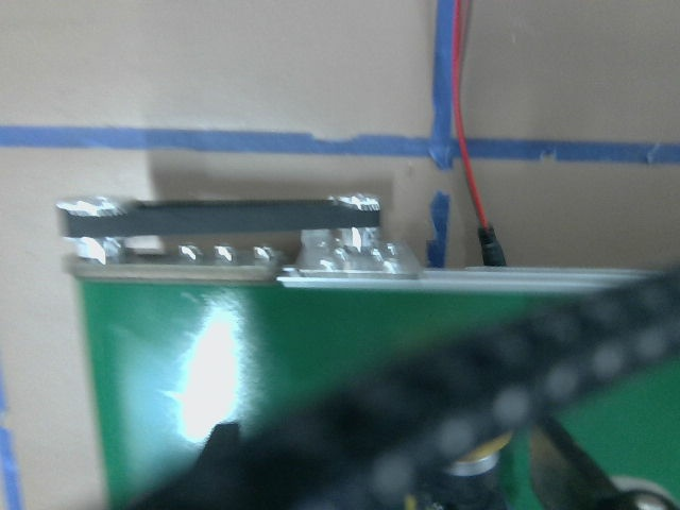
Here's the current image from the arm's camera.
[request] How far apart are the spot at pixel (x=486, y=342) and the spot at pixel (x=129, y=266) in real space, point to point?
(1) 26.9 cm
(2) 13.0 cm
[reply] 2
[request] Compare the depth of the spot at pixel (x=629, y=295) and the spot at pixel (x=129, y=266). Which is farther?
(1) the spot at pixel (x=629, y=295)
(2) the spot at pixel (x=129, y=266)
[reply] 2
[request] Give the depth of the spot at pixel (x=547, y=205) relative to the camera.
(1) 35.4 cm
(2) 25.0 cm
(3) 50.1 cm
[reply] 2
[request] Are the camera and the spot at pixel (x=486, y=342) separated by more than 33 cm?
(1) No
(2) Yes
[reply] 1
